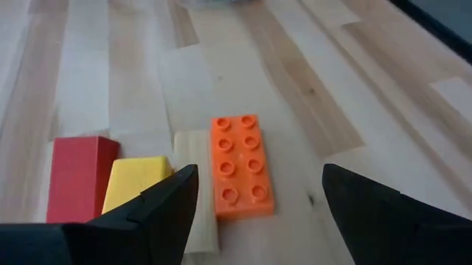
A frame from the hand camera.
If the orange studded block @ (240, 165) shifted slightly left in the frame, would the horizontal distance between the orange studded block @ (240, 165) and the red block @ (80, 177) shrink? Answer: yes
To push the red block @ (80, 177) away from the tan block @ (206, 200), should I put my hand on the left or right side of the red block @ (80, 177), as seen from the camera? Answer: right
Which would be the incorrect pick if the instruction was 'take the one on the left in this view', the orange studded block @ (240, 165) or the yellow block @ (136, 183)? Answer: the orange studded block
